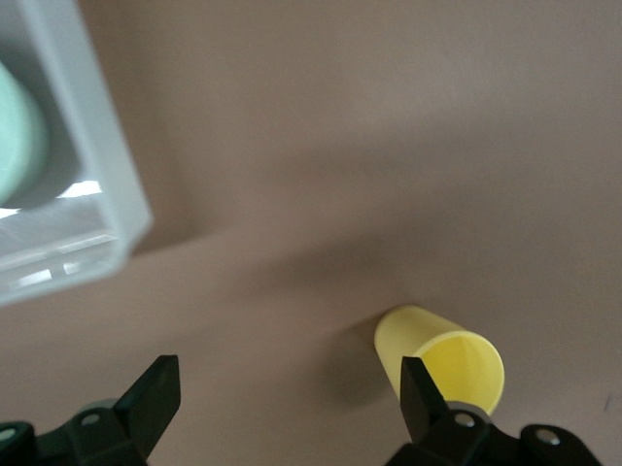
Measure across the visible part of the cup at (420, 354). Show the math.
Actual span: about 9.6 cm
Endpoints: (375, 347), (504, 369)
Span in pixels = sqrt((504 - 375)^2 + (369 - 347)^2) = 131 px
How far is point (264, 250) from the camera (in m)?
0.297
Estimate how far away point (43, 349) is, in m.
0.279
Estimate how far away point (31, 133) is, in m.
0.252
